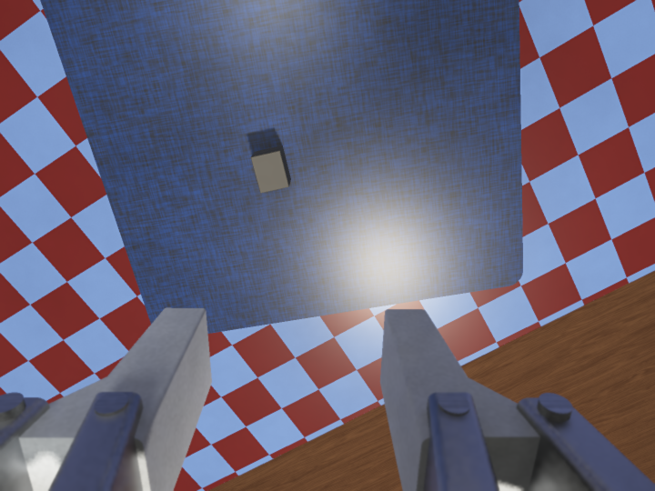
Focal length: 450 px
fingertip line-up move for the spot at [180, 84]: left: 3.7 inches / up: 2.1 inches
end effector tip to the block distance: 9.2 inches
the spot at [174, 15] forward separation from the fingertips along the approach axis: 10.3 inches
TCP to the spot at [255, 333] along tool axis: 10.2 inches
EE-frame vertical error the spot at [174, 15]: up: 3.9 inches
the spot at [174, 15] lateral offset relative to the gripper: left: 3.7 inches
